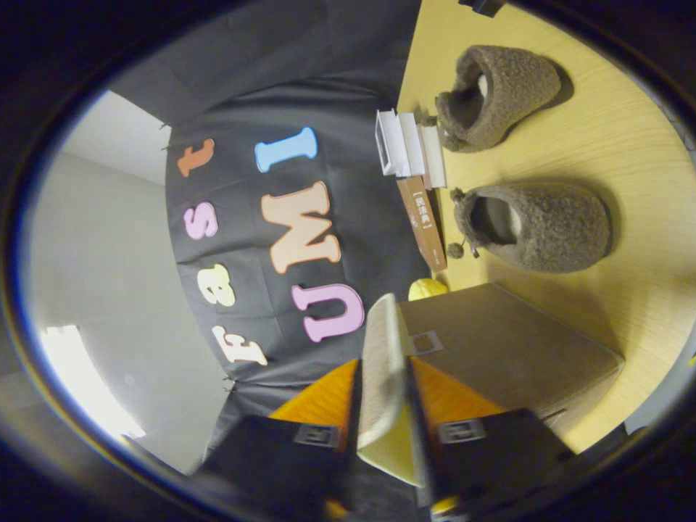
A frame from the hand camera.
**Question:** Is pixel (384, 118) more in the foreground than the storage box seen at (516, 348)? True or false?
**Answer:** False.

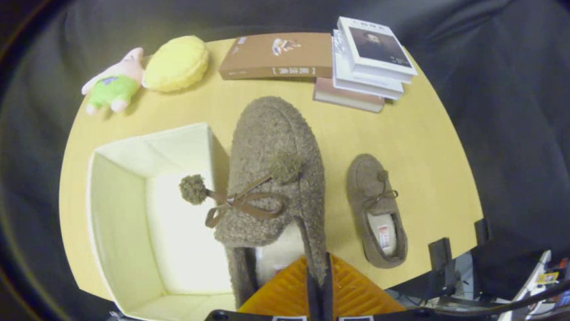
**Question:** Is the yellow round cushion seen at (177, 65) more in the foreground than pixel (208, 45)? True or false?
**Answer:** True.

